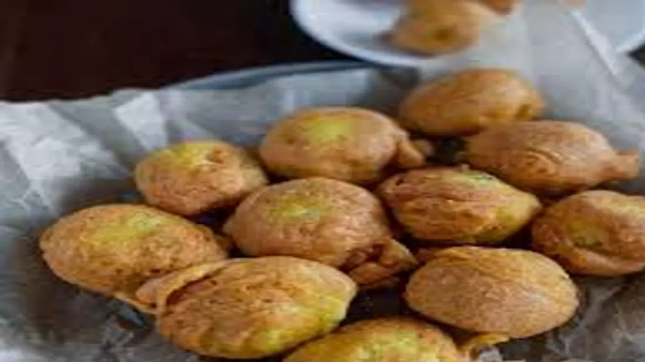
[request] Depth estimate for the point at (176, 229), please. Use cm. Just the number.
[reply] 56.8
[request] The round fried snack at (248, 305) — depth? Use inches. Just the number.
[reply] 20.9
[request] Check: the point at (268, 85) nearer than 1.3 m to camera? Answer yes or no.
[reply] yes
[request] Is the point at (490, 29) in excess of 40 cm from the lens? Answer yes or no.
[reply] yes
